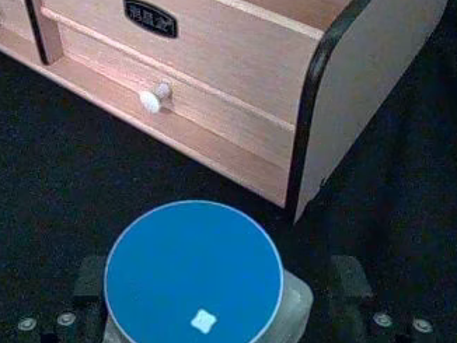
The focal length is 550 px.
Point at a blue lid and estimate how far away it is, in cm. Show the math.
Position in the image: (192, 277)
Opposite edges: (105, 282), (282, 282)
Size in the image = 282 - 105 = 177 px
True size ≈ 5.3 cm
Depth = focal length * true size / size in the image = 550 * 5.3 / 177 = 16.5 cm
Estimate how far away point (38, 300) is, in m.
0.22
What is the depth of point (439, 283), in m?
0.22
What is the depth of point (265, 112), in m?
0.23
